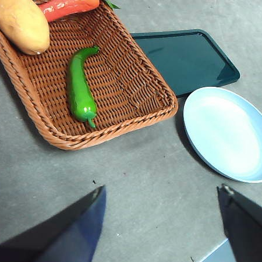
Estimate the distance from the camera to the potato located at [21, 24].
0.336 m
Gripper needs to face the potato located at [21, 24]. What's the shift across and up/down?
Left by 0.180 m, then up by 0.091 m
